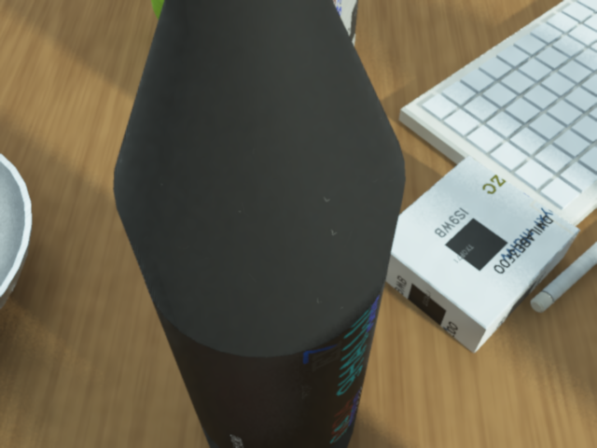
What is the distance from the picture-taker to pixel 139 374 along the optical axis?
330 mm

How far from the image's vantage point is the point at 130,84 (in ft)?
1.50

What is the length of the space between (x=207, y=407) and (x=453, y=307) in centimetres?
14.8

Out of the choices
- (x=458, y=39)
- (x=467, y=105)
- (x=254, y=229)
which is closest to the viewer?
(x=254, y=229)

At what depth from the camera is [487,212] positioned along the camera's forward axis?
1.158 feet

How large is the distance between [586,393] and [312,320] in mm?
223

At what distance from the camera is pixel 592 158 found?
392 millimetres

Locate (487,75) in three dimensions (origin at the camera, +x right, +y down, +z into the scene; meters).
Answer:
(0.130, -0.102, 0.439)

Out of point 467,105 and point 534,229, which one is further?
point 467,105

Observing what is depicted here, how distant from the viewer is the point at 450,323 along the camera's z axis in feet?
1.10

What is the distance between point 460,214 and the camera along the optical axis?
0.35 meters

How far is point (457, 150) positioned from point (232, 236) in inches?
11.49

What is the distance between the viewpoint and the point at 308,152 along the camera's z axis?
131 mm

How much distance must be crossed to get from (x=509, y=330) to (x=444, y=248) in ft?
0.19

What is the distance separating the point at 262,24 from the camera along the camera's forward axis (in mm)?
113

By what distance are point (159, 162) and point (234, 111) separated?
0.02 metres

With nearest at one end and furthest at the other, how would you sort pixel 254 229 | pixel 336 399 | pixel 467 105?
pixel 254 229 → pixel 336 399 → pixel 467 105

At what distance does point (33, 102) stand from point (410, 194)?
10.53 inches

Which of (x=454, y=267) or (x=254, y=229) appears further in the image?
(x=454, y=267)

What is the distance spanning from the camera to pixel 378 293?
186 millimetres

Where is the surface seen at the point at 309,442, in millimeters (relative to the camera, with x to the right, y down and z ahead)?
(4, 84, 247)

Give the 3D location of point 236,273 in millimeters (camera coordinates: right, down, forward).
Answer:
(-14, 11, 143)
